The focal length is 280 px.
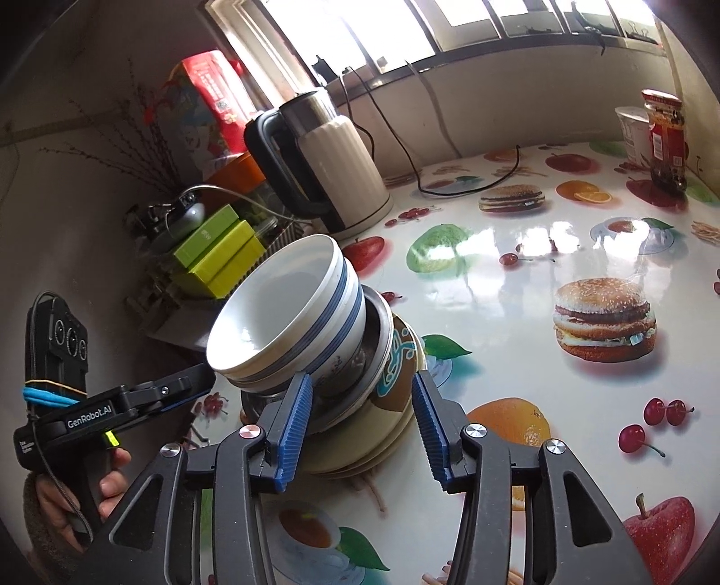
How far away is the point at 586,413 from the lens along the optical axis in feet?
0.39

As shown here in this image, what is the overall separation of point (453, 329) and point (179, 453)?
0.679ft

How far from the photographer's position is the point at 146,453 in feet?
2.29

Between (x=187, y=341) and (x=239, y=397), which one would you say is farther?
(x=187, y=341)

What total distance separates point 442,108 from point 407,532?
2.063 feet

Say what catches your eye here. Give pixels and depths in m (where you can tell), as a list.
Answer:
- red-lidded jar (666,135)
- fruit-print table (518,270): 0.224 m
- steel bowl (378,324): 0.171 m
- cream electric kettle (333,171): 0.366 m
- white cup (630,131)

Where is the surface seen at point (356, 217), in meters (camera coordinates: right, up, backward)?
(-0.005, 0.136, -0.411)

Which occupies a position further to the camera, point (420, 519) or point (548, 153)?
point (548, 153)

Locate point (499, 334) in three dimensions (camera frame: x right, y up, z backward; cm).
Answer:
(10.7, -2.2, -19.3)

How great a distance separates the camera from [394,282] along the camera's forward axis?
11.74 inches

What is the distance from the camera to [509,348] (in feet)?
0.59

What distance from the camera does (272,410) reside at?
9.1 cm

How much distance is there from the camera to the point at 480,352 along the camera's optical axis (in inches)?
7.53

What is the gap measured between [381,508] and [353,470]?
0.03 m

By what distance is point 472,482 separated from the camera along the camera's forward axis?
0.205ft

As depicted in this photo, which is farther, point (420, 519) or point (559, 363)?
point (559, 363)

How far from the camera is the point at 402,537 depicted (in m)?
0.12

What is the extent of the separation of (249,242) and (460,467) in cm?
52.9
